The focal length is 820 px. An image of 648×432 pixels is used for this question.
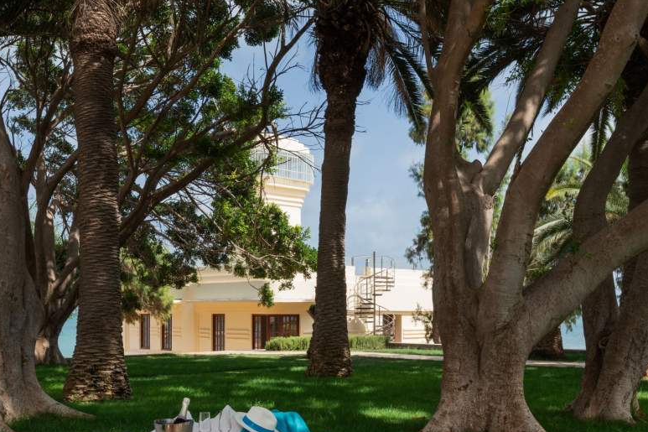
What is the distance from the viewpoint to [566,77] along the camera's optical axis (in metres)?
13.8

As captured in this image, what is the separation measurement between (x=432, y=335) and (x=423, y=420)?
2537 centimetres

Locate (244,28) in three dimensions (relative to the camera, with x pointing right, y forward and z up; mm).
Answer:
(-1681, 17235, 3952)

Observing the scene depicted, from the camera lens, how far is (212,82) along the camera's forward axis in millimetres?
18784

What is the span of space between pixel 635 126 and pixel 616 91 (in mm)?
2292

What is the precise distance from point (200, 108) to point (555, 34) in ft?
39.0

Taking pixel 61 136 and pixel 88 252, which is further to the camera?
pixel 61 136

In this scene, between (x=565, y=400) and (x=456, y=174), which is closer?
(x=456, y=174)

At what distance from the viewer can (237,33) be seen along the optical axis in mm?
17191

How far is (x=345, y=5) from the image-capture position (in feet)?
51.7

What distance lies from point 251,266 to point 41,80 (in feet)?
20.8

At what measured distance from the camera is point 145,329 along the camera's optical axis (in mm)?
45135

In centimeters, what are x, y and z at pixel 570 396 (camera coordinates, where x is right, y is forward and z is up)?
(377, 1247, -276)

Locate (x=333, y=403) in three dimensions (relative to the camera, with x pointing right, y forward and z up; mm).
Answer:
(126, 11061, -2538)

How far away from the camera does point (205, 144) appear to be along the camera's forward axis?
15.8m

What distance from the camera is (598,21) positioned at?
1269cm

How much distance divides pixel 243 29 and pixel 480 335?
10829 millimetres

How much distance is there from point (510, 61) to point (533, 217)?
7479 millimetres

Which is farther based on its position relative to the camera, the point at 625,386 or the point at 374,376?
the point at 374,376

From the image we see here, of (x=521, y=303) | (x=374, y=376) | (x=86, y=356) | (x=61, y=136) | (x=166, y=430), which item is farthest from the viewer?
(x=61, y=136)

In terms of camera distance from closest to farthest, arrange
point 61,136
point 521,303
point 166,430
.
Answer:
point 166,430 < point 521,303 < point 61,136

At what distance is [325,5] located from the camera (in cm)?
1539

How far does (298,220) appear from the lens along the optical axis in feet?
113
